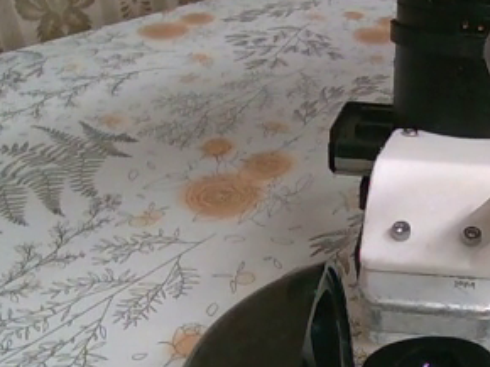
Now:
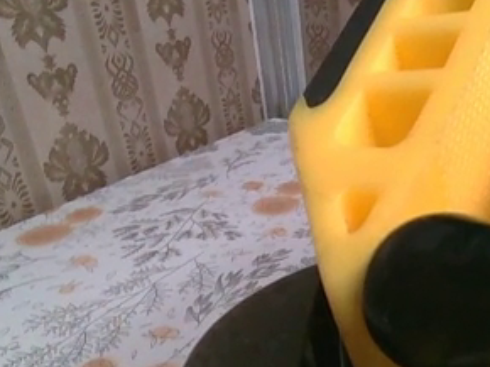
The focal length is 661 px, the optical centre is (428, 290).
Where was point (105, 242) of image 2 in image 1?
[219, 45]
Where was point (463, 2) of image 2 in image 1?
out of view
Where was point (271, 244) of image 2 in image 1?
[370, 69]
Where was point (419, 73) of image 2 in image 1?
out of view
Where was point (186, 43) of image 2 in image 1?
out of view
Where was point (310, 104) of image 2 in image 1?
moved
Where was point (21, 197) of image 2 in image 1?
out of view
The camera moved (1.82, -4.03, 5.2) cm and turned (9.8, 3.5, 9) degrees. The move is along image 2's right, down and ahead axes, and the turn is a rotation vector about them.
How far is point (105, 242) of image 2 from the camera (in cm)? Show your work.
Same point in image 1: (219, 45)
Lens distortion: small
Without the rotation = (219, 45) rotated by (-9.8, -3.5, -9) degrees = (157, 200)
Shift in x = 157 − 105 = 52 px
Pixels from centre = 157 − 428 = -271 px
Depth = (focal length × move right − pixels from centre × move ahead) / shift = (661 × 1.82 − (-271) × 5.2) / 52 = (1203.02 − (-1409.2)) / 52 = 2612.22 / 52 = 50.2 cm
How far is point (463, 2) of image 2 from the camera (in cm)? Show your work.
Same point in image 1: out of view, so can't triangulate
Depth ≈ 9.2 cm
